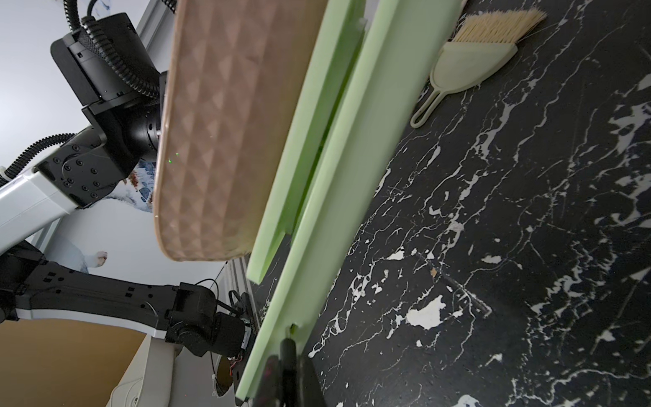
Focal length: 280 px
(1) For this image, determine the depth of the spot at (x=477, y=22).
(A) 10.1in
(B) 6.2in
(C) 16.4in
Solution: (C) 16.4in
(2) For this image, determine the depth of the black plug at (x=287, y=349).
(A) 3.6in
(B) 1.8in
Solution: (A) 3.6in
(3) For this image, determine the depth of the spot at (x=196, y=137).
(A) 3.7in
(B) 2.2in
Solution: (A) 3.7in
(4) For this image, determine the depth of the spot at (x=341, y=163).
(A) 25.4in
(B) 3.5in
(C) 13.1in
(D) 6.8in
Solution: (B) 3.5in
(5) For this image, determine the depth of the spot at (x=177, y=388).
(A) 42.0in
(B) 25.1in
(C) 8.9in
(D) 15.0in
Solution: (B) 25.1in
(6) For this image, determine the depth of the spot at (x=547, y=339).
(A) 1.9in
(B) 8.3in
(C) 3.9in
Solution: (B) 8.3in
